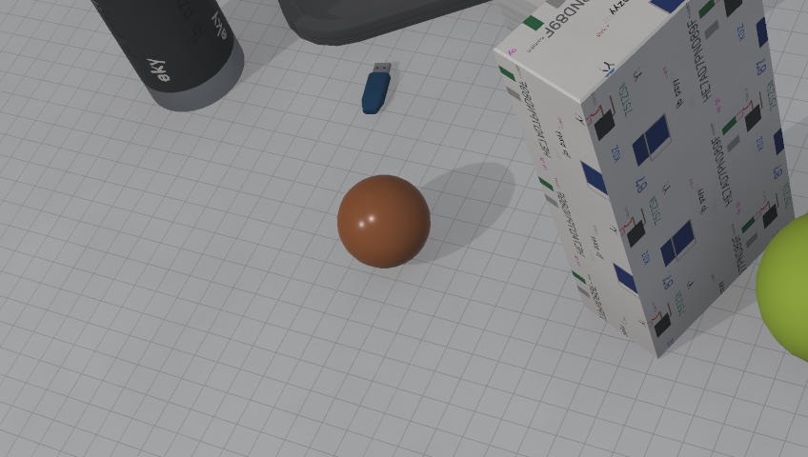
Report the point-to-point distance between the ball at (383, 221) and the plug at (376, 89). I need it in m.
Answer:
About 0.105 m apart.
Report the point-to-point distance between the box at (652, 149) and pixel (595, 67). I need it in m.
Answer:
About 0.050 m apart.
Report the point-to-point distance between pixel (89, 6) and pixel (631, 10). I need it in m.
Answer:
About 0.406 m apart.
